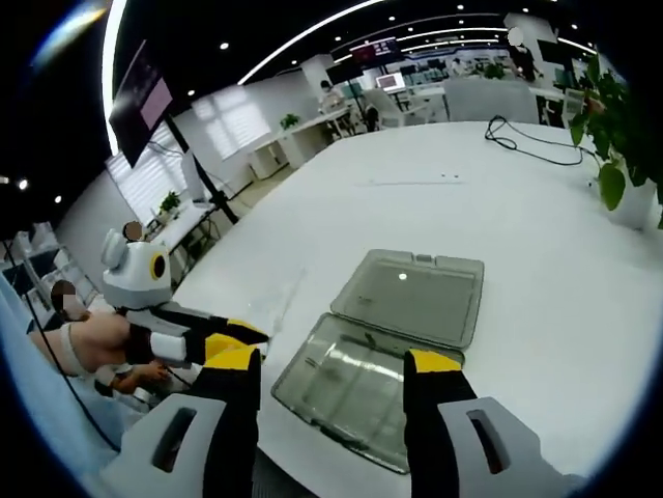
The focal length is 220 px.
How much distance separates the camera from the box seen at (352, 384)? roughly 0.7 feet
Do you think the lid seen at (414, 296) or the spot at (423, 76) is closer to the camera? the lid seen at (414, 296)
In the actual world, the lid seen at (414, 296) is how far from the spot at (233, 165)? roughly 16.5 feet
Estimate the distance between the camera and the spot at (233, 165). roughly 13.9 feet
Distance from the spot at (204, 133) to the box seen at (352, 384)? roughly 17.0 feet
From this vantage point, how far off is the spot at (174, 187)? roughly 11.4 feet
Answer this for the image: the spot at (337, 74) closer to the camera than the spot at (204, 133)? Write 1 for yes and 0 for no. 1
